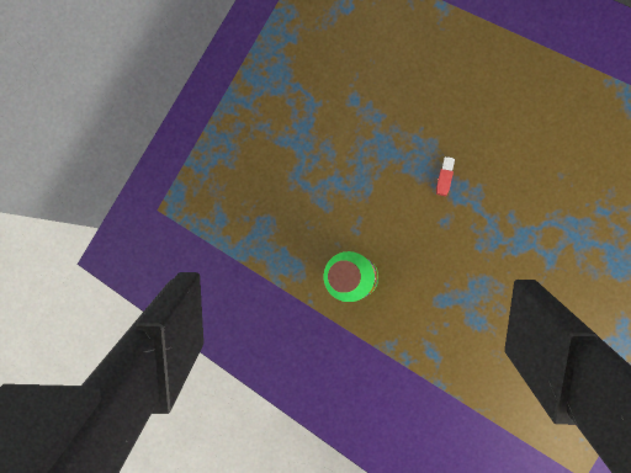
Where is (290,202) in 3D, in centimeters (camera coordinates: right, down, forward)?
(-3.1, -4.2, 59.3)

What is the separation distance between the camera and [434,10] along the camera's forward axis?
580 millimetres

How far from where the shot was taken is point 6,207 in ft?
2.285

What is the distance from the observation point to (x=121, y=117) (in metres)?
0.803

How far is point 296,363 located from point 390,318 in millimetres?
124

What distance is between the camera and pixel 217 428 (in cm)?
141.1

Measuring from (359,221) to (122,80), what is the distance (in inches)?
18.16

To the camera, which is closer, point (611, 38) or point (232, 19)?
point (611, 38)

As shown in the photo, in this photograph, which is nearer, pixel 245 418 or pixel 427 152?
pixel 427 152

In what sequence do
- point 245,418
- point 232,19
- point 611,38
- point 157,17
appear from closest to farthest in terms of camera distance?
point 611,38
point 232,19
point 157,17
point 245,418

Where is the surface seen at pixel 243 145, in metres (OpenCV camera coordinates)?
(-0.091, -0.115, 0.610)

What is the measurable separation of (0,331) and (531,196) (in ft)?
5.481

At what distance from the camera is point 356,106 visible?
0.588 meters

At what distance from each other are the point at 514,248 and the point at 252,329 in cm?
32.1

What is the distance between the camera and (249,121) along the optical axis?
2.006 ft

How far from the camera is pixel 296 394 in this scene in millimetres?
573

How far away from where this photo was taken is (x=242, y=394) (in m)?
1.406
